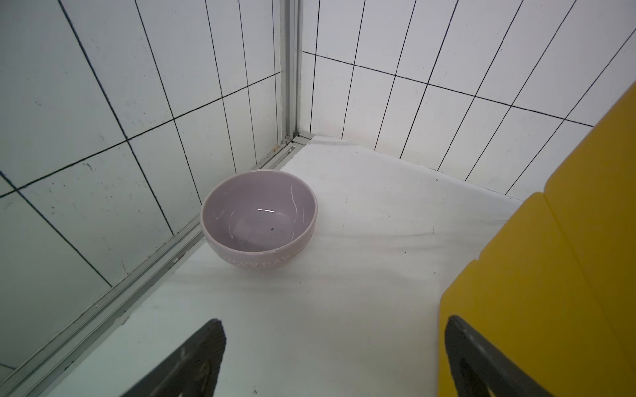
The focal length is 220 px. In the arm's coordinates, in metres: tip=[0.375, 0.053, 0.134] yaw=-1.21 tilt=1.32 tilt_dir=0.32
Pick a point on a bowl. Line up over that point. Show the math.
Bowl: at (259, 211)
Where the gripper would land: (305, 390)
Error right in the image ~ -0.070 m
Error up in the image ~ 0.160 m
Image right, in the arm's axes = (cos(yaw), sin(yaw)) = (cos(-1.21), sin(-1.21)) = (0.353, -0.936)
Image up, in the arm's axes = (-sin(yaw), cos(yaw)) = (0.936, 0.353)
Move = error right * image right + error up * image up = -0.070 * (0.353, -0.936) + 0.160 * (0.936, 0.353) = (0.125, 0.122) m
Goal = tip + move = (0.375, 0.053) + (0.125, 0.122) = (0.500, 0.175) m
Length of the move = sqrt(0.125**2 + 0.122**2) = 0.175 m
Lined up to begin with (within 0.02 m)? 0.175 >= 0.02, so no
